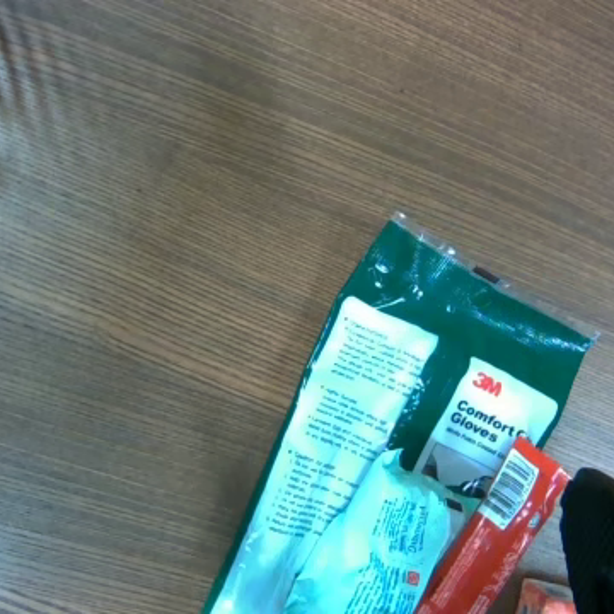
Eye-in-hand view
the green package forward offset from the gripper tips along the tool axis (centimetres): 16.0
L/R of the green package w.r.t. gripper: right
